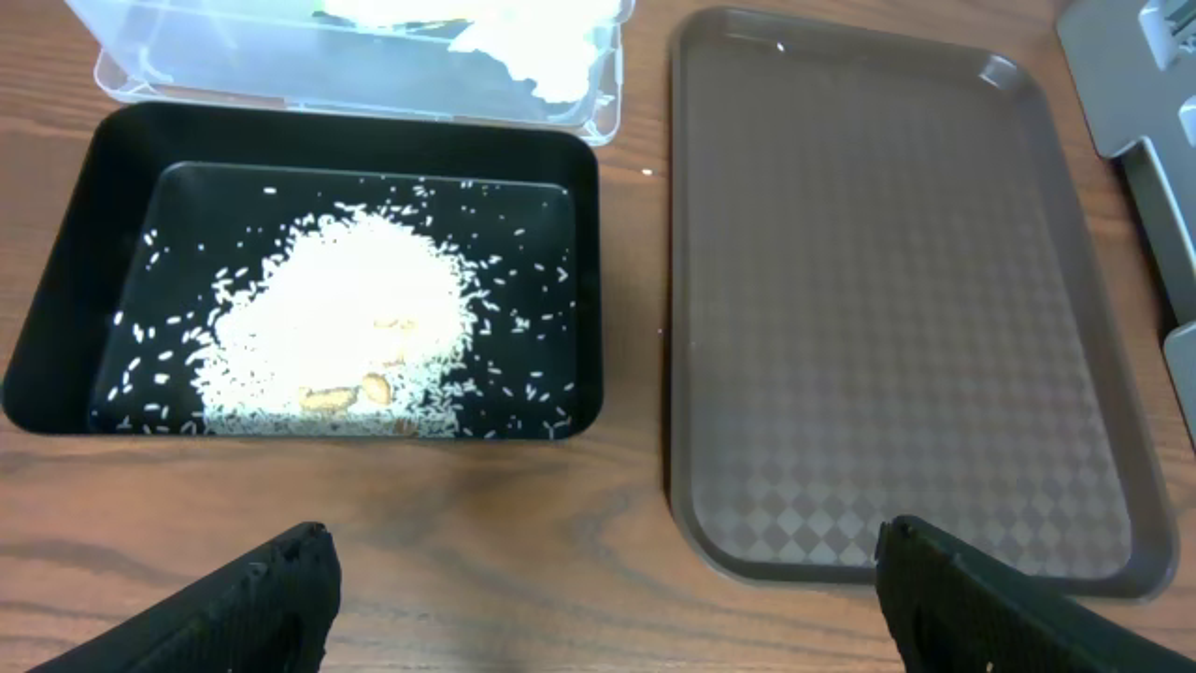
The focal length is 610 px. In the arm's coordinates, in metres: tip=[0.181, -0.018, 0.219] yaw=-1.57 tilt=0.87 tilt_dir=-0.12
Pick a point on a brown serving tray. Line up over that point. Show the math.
Brown serving tray: at (903, 384)
Where the gripper would land: (529, 582)
Gap right in the image ≈ 0.223 m
Gap up in the image ≈ 0.117 m
Image right, in the arm's axes = (cos(yaw), sin(yaw)) = (cos(-1.57), sin(-1.57)) = (0.001, -1.000)
Image up, in the arm's axes = (-sin(yaw), cos(yaw)) = (1.000, 0.001)
Move = gap right · image right + gap up · image up = 0.223 · (0.001, -1.000) + 0.117 · (1.000, 0.001) = (0.117, -0.223) m
Target = tip + move = (0.181, -0.018) + (0.117, -0.223) = (0.298, -0.241) m
Distance to move = √(0.117² + (-0.223)²) = 0.252 m
Lined up to begin with (within 0.02 m)? 0.252 ≥ 0.02, so no
